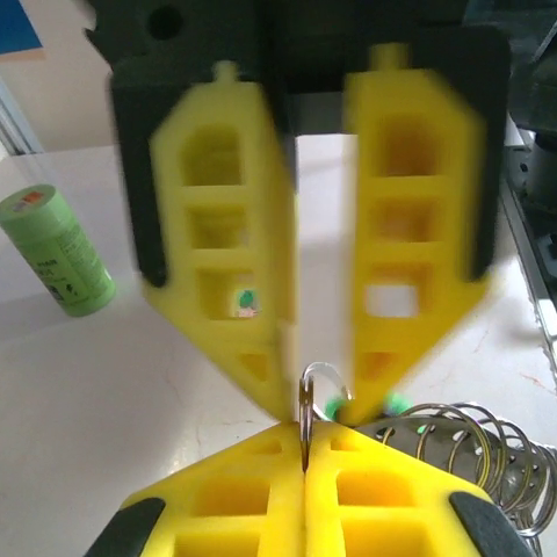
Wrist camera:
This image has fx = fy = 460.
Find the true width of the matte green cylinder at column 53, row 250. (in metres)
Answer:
0.051 metres
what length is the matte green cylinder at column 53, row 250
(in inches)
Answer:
4.5 inches
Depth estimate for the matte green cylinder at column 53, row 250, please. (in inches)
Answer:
14.0 inches
